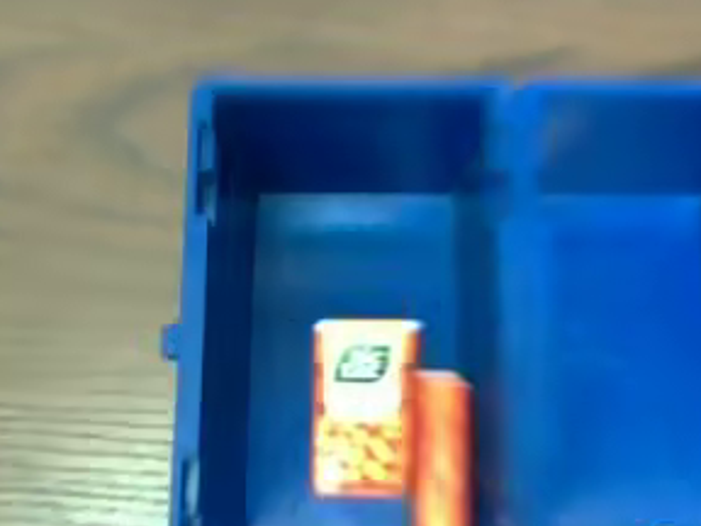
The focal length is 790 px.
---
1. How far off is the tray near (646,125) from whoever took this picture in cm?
25.3 centimetres.
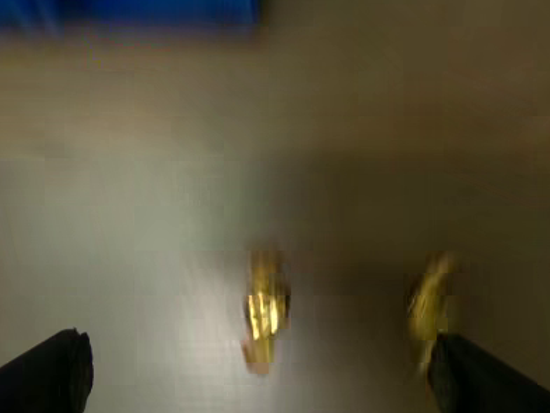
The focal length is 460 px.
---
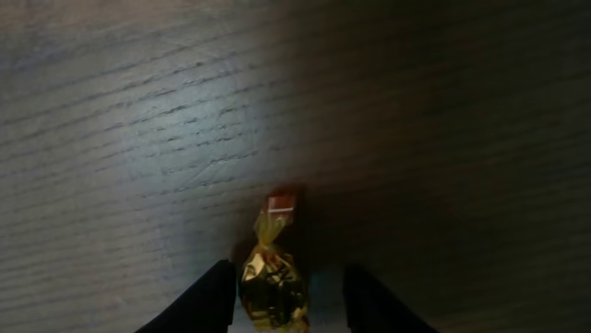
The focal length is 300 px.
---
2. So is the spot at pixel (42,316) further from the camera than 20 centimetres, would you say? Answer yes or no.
No.
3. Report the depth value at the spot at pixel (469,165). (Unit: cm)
9.4 centimetres.
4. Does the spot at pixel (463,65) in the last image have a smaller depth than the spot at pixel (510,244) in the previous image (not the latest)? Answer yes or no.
Yes.
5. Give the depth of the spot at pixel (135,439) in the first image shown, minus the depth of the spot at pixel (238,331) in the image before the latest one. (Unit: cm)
5.5 centimetres.
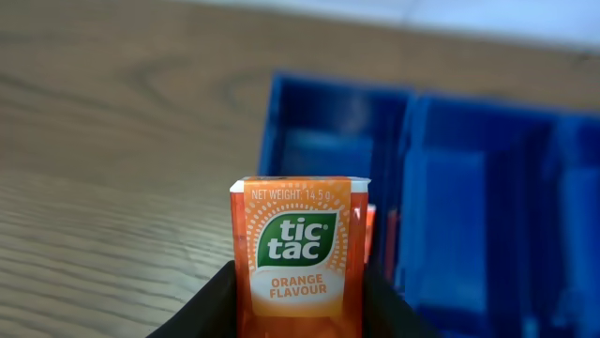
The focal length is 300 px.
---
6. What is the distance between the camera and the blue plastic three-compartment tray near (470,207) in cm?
26.4 centimetres.
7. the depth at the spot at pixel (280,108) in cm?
21.0 centimetres.
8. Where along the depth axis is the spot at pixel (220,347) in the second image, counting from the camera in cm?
23.3 centimetres.
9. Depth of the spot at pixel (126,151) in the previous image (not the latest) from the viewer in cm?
9.2 centimetres.
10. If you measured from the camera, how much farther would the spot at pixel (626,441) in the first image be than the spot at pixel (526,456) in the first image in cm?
7.8 centimetres.
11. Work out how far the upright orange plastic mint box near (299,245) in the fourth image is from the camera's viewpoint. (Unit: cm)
7.5 centimetres.
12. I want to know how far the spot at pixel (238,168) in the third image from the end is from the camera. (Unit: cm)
23.2 centimetres.
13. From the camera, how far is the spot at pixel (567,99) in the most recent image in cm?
29.8 centimetres.
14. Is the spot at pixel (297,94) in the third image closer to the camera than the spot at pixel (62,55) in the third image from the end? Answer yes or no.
Yes.
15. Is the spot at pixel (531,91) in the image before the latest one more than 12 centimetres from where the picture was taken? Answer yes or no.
No.
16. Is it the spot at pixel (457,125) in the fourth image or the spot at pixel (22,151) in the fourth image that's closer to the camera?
The spot at pixel (457,125) in the fourth image.
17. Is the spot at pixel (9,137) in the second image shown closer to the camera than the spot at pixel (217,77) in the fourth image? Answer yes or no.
Yes.
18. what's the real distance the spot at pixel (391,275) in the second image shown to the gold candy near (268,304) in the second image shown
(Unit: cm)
6.4 centimetres.
